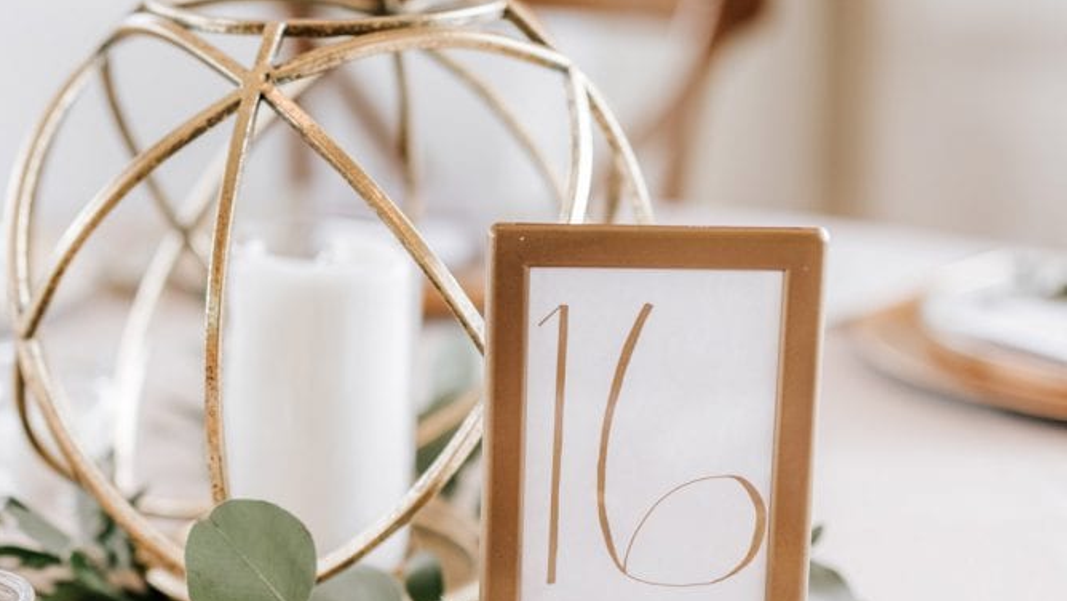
Operator: Determine the distance from point (323, 354) to the white pillar candle at pixel (323, 382).
Robot: 1.5cm
Operator: Camera distance of the white pillar candle at pixel (323, 382)?
Robot: 128.2cm
Operator: What depth does the camera see point (527, 421) at?
Robot: 109.3cm
Operator: At what distance from the camera does point (503, 526) appear?
Robot: 109.5cm
Operator: From the camera, how far is point (323, 354)?
Robot: 128.0cm
Operator: Point (253, 582) — depth?
Robot: 111.8cm
Operator: distance from point (253, 582) to point (503, 526)?
Robot: 11.3cm
